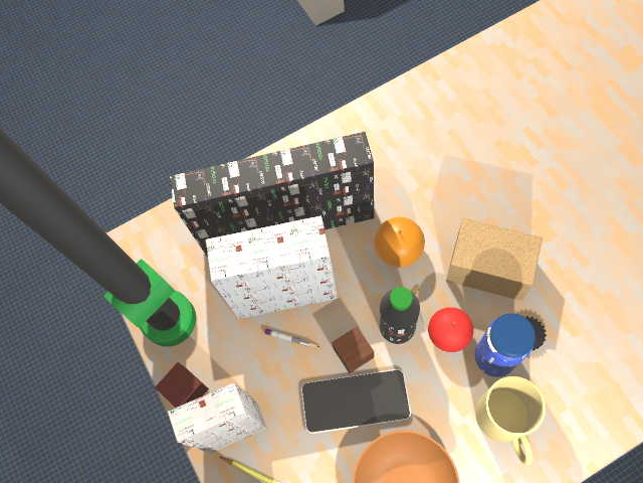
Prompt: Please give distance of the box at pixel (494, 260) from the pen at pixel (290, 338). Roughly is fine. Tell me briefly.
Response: Best guess: 334mm.

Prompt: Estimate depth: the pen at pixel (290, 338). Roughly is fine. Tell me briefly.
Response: The camera is 1032mm from the pen at pixel (290, 338).

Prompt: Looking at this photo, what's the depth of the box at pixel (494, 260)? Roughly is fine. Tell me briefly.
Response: That's 981mm.

